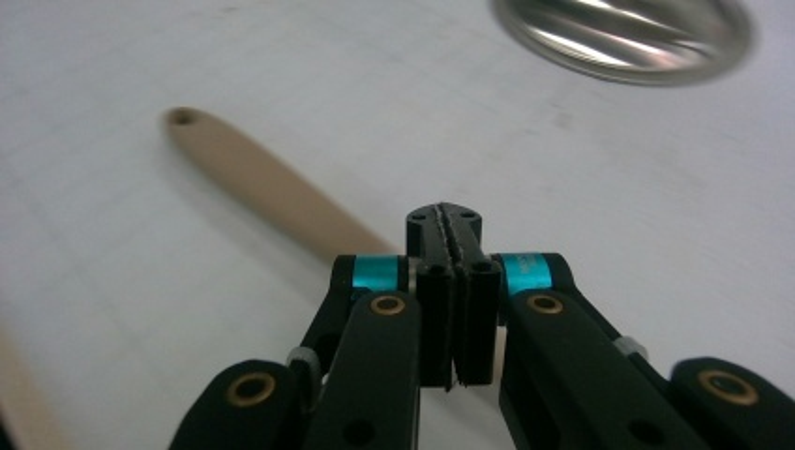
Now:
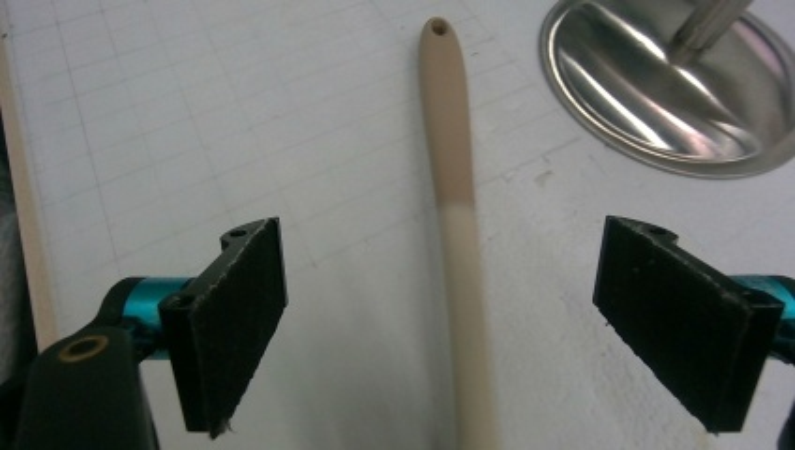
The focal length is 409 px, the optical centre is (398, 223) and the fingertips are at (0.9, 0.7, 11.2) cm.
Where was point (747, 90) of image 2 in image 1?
[687, 14]
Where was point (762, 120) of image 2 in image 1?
[709, 32]
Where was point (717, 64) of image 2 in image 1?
[656, 1]
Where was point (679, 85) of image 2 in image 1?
[631, 21]
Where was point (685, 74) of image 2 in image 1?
[630, 13]
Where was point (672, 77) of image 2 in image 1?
[621, 17]
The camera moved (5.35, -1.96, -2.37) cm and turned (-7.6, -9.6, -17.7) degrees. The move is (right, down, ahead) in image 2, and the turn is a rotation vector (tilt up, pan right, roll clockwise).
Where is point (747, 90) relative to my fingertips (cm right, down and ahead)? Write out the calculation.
In image 1: (687, 14)
Lens distortion: small
Corrected for the turn = (687, 14) rotated by (7.6, 9.6, 17.7) degrees = (909, 35)
Disparity in x = 909 − 747 = 162 px
Pixels from centre = 909 − 398 = 511 px
Depth = (focal length × move right − pixels from centre × move ahead) ÷ disparity = (409 × 5.35 − 511 × (-2.37)) ÷ 162 = (2188.15 − (-1211.07)) ÷ 162 = 3399.22 ÷ 162 = 21.0 cm
Right of the camera ≈ 18.1 cm
Down from the camera ≈ -6.9 cm
Offset = (right, down, depth) − fingertips = (18.1, -6.9, 21.0) − (0.9, 0.7, 11.2) = (17.2, -7.6, 9.8) cm
Would closing now pinch that exact spot? no
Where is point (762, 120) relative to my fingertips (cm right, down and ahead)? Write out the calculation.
In image 1: (709, 32)
Lens distortion: small
Corrected for the turn = (709, 32) rotated by (7.6, 9.6, 17.7) degrees = (929, 65)
Disparity in x = 929 − 762 = 167 px
Pixels from centre = 929 − 398 = 531 px
Depth = (focal length × move right − pixels from centre × move ahead) ÷ disparity = (409 × 5.35 − 531 × (-2.37)) ÷ 167 = (2188.15 − (-1258.47)) ÷ 167 = 3446.62 ÷ 167 = 20.6 cm
Right of the camera ≈ 18.5 cm
Down from the camera ≈ -5.3 cm
Offset = (right, down, depth) − fingertips = (18.5, -5.3, 20.6) − (0.9, 0.7, 11.2) = (17.6, -6.0, 9.4) cm
Would closing now pinch that exact spot? no
